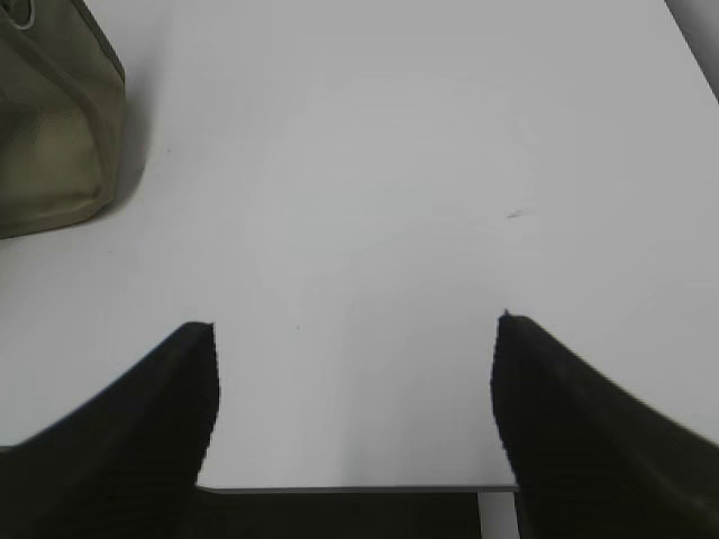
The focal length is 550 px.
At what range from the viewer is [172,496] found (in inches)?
3.77

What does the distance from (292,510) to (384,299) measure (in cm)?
13.5

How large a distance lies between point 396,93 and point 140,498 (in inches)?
16.31

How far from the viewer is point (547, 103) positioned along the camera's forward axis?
1.431 ft

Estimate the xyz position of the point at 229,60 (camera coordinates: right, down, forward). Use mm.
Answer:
(-118, -169, 495)

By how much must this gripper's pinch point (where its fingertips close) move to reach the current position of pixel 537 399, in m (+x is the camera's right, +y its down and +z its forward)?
(0.032, 0.001, -0.024)

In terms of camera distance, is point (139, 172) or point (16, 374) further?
point (139, 172)

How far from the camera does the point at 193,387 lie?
0.343ft

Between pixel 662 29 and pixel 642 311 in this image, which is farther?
pixel 662 29

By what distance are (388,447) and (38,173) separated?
29.6 cm

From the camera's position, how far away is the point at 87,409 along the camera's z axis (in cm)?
8.4

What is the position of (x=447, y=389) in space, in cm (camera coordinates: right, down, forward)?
(5.1, 8.3, 32.8)

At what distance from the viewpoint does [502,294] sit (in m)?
0.356

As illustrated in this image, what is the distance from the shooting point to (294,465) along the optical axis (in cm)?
31.3

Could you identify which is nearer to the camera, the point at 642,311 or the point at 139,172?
the point at 642,311

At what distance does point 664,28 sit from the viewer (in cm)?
46.8

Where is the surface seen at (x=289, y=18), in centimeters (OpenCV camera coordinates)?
(-6.8, -21.5, 51.8)

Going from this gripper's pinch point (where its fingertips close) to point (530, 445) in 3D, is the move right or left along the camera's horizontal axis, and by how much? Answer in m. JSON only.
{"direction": "right", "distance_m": 0.032}

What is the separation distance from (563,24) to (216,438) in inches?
16.96

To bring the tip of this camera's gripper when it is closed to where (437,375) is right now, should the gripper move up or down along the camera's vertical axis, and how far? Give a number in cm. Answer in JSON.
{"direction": "down", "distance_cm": 5.1}

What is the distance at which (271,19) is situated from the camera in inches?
20.42

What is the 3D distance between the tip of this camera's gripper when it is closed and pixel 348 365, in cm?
22.4

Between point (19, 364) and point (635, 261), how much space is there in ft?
1.329

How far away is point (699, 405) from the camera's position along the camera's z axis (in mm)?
312

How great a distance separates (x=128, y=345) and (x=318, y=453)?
0.476 feet
